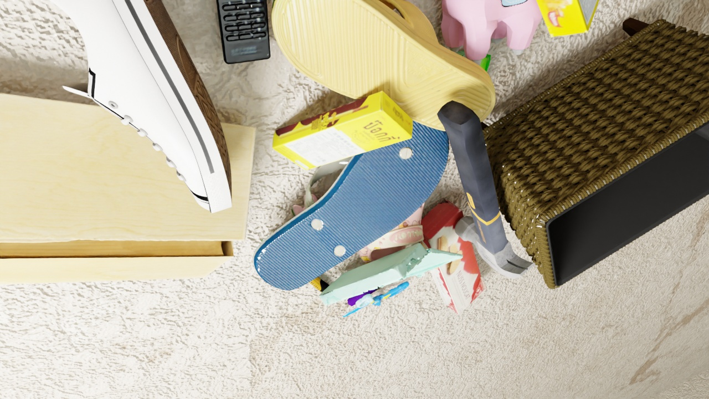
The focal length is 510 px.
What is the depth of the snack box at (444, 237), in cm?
86.3
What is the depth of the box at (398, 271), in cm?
73.7
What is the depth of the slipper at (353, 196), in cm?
63.8
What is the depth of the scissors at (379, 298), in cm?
85.2
